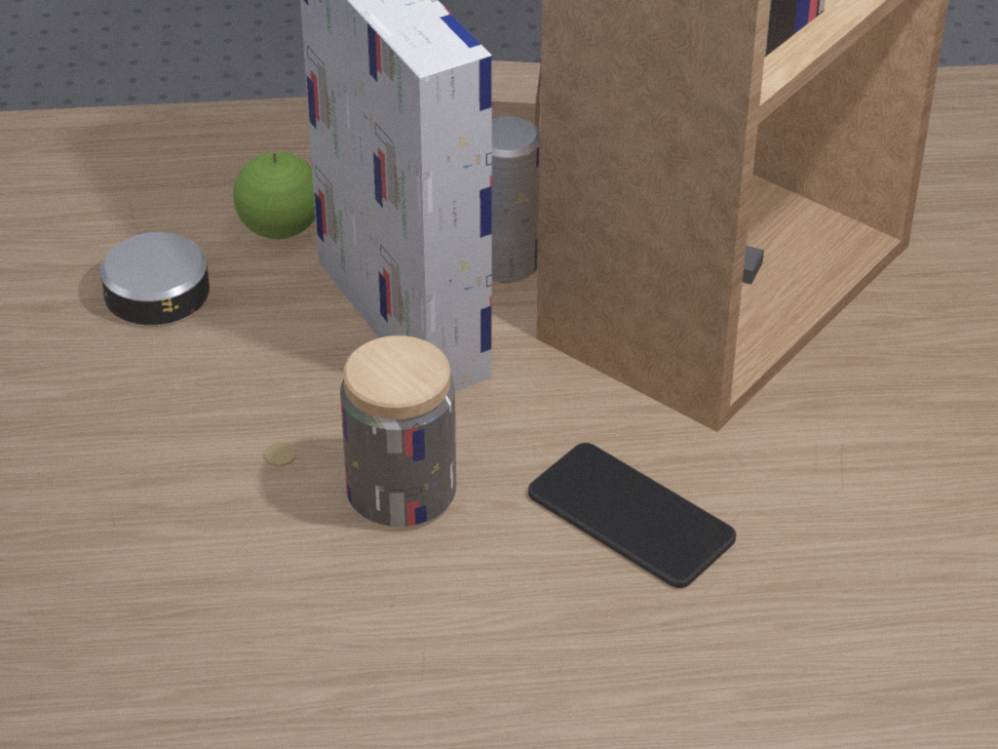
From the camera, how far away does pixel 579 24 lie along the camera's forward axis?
153.0cm

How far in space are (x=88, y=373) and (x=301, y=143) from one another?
1.094ft

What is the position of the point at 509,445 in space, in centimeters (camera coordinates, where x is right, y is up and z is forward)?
(0.8, -5.3, 166.3)

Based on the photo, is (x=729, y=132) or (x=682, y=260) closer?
(x=729, y=132)

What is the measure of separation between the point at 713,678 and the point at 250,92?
5.983 ft

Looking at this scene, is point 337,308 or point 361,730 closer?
point 361,730

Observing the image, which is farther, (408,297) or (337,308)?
(337,308)

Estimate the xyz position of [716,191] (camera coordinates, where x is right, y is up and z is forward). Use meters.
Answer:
(0.151, 0.127, 1.534)

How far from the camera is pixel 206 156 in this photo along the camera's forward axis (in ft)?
6.33

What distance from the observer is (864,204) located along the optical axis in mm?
1824

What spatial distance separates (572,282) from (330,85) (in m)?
0.24

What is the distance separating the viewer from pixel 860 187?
71.57 inches

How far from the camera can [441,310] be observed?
1.64 meters

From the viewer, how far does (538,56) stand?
3.21 m

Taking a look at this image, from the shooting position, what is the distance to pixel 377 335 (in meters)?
1.75

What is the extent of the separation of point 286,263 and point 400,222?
225mm

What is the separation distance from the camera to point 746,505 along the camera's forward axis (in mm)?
1616
